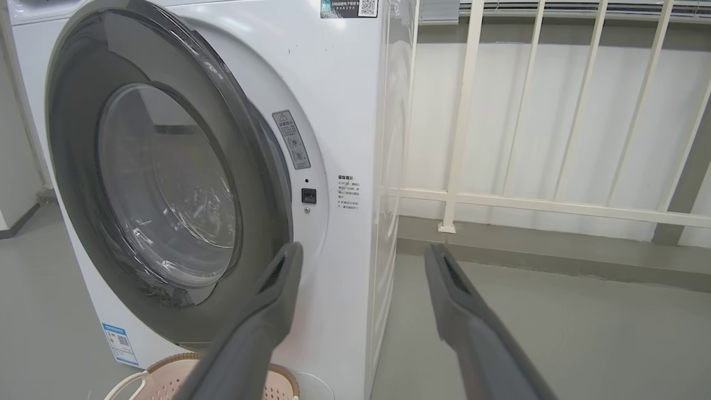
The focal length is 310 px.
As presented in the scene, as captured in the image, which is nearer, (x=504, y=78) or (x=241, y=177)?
(x=241, y=177)

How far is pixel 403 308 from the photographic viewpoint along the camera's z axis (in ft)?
3.064

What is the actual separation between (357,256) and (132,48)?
39.1 cm

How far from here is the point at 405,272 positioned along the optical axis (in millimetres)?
1145

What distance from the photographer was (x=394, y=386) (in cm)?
66.6

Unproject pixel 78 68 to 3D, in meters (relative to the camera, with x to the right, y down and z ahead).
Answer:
(-0.380, -0.181, 0.422)

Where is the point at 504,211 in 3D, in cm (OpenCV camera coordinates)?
(67.5, 5.3, 140.3)

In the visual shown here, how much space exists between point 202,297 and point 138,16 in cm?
39.3

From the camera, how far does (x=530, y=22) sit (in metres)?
1.183

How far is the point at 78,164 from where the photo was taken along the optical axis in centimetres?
50.0

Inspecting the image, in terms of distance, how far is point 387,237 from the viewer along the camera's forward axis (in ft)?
2.025

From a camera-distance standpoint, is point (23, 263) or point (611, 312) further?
point (23, 263)

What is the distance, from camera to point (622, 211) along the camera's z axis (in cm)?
116.4

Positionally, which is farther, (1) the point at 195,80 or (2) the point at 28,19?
(2) the point at 28,19

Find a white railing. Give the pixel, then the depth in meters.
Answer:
(581, 202), 1.257 meters

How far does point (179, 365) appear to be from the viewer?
1.832 ft

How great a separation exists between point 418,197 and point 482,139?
1.170ft

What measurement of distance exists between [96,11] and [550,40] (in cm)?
135.4
